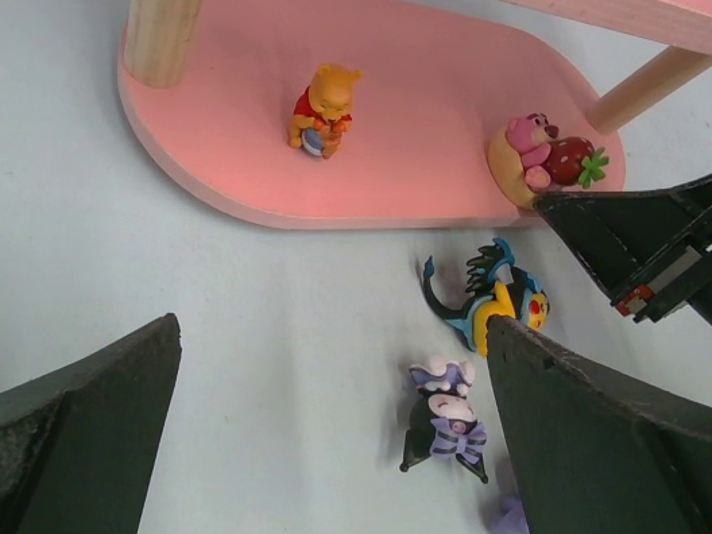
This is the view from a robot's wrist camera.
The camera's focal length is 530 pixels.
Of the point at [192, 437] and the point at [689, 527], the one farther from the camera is the point at [192, 437].
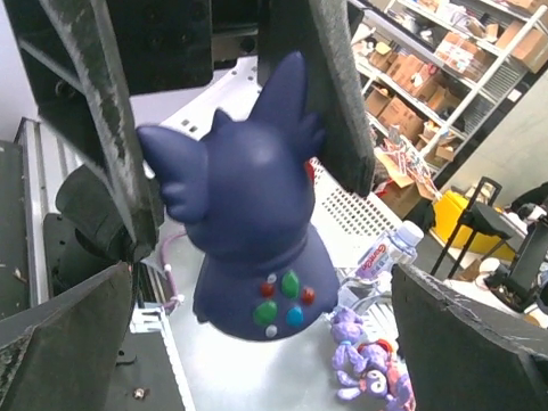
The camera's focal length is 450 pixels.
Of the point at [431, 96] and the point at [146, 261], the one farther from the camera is the point at [431, 96].
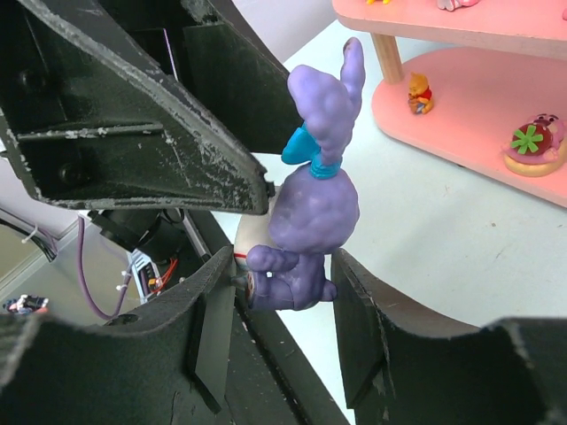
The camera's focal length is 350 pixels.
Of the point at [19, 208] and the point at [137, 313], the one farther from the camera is the point at [19, 208].
